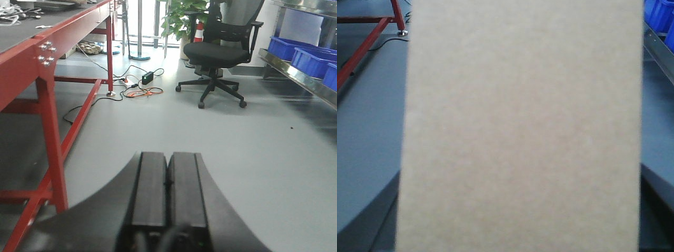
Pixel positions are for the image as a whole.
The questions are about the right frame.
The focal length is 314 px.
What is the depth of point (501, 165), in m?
0.070
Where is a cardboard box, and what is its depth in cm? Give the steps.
Pixel: (524, 99)
Edge pixels: (406, 97), (641, 101)
Span in pixels = √((641 - 406)² + (101 - 97)²) = 235 px
Physical span ≈ 5.3 cm
Depth = focal length · physical span / span in pixels = 314 · 5.3 / 235 = 7.1 cm
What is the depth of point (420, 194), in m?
0.070
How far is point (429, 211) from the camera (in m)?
0.070
